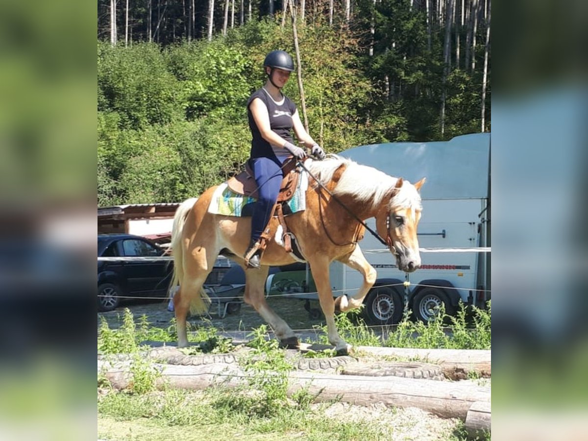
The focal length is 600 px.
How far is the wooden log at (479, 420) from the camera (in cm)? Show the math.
Endpoints: (477, 401), (477, 433)
Real span ~ 18.3 cm
Span in pixels = 433 - 401 = 32 px
Depth = focal length * real span / span in pixels = 600 * 18.3 / 32 = 343.1 cm
